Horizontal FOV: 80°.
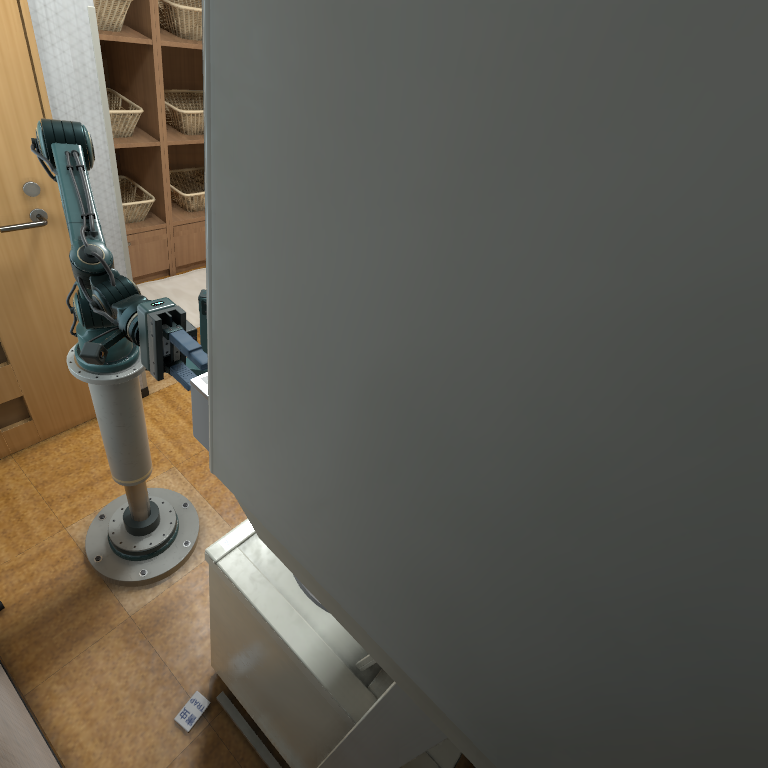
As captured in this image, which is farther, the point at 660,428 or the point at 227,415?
the point at 227,415

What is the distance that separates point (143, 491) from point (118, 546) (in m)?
0.253

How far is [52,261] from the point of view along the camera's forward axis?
1.533 meters

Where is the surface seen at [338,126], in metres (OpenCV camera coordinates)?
(-0.027, -0.150, 0.266)

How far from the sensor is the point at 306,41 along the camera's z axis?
257mm

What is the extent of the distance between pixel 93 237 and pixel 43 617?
141.6 cm

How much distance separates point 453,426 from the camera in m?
0.307

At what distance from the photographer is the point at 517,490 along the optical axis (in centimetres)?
29.4

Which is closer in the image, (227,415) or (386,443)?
(386,443)

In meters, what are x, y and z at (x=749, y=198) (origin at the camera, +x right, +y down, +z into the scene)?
(0.134, -0.068, 0.167)

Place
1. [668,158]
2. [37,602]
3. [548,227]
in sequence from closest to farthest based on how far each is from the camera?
1. [668,158]
2. [548,227]
3. [37,602]

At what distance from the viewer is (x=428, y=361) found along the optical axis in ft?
0.974

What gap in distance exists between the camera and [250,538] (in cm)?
100.1

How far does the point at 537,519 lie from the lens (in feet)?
0.964

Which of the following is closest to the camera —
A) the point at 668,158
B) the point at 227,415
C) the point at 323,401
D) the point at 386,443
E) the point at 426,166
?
the point at 668,158

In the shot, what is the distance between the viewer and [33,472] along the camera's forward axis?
181.4cm

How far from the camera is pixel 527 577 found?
32.1 centimetres

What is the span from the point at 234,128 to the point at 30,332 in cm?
172.8

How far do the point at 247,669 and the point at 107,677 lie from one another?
1.948 ft

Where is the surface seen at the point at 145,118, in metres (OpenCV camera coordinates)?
(-1.262, -1.405, 2.415)

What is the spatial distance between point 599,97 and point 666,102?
25mm

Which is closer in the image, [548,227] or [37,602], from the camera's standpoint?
[548,227]

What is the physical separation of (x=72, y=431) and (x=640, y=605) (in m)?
2.285
